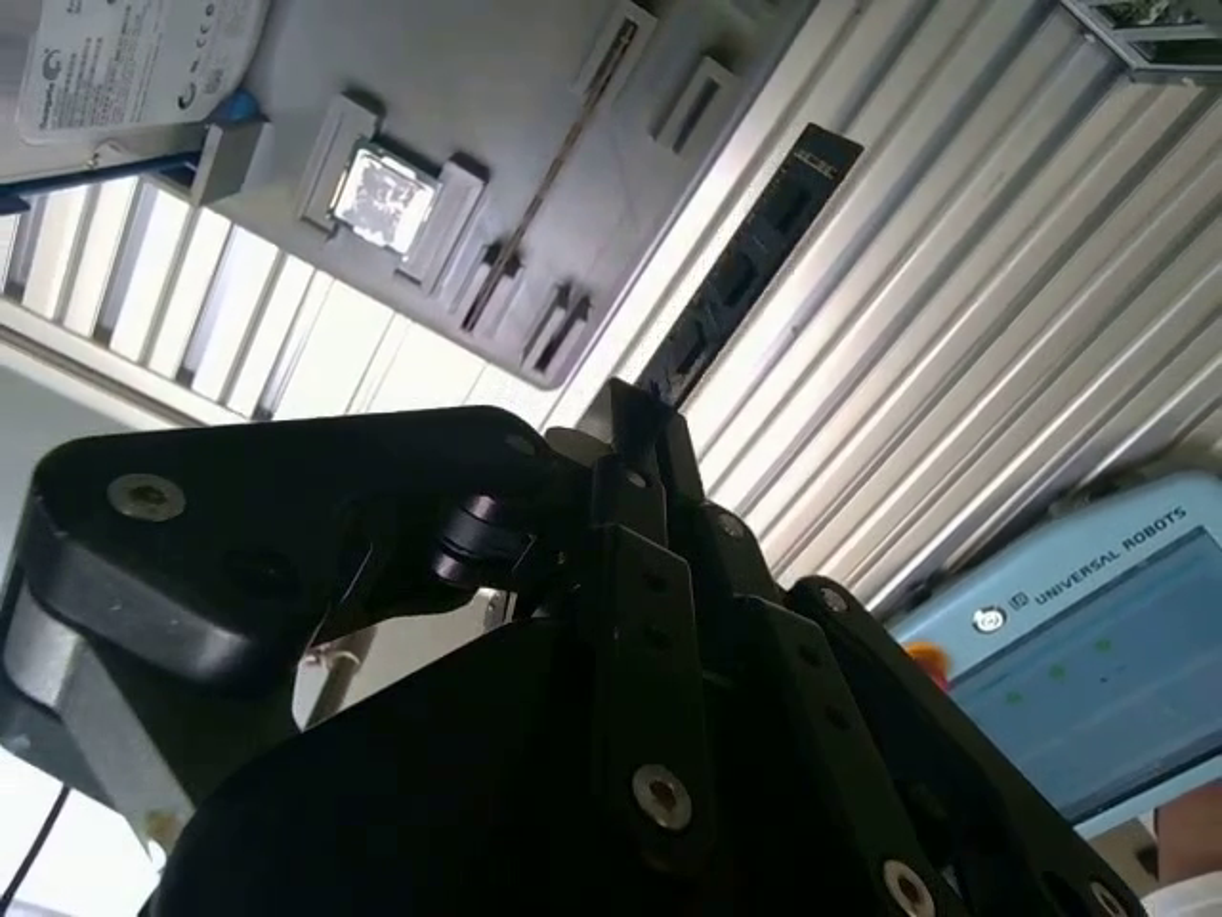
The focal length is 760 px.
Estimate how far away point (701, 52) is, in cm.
28.9
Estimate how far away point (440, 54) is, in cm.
29.0
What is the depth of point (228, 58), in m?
0.266
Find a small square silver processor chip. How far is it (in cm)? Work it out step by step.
Pixel: (384, 195)
Endpoints: (343, 178), (423, 222)
Apparent size = sqrt((423 - 343)^2 + (222 - 178)^2) = 91 px
Actual size: about 3.6 cm
Distance from the camera = focal length * actual size / apparent size = 760 * 3.6 / 91 = 30.1 cm
